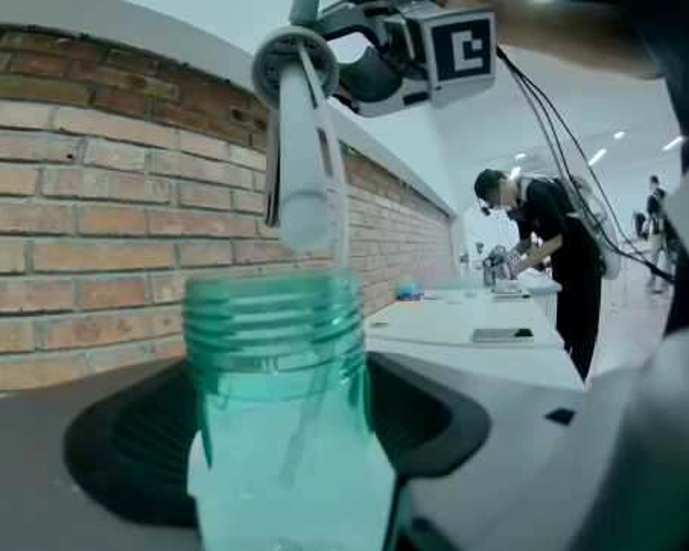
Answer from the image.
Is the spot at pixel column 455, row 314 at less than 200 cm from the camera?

Yes.

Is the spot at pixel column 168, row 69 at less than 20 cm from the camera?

No.

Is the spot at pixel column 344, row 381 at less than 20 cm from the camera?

Yes.

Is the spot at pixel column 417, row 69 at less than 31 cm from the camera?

Yes.

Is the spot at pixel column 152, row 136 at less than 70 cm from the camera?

Yes.

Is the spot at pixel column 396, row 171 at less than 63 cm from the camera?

No.

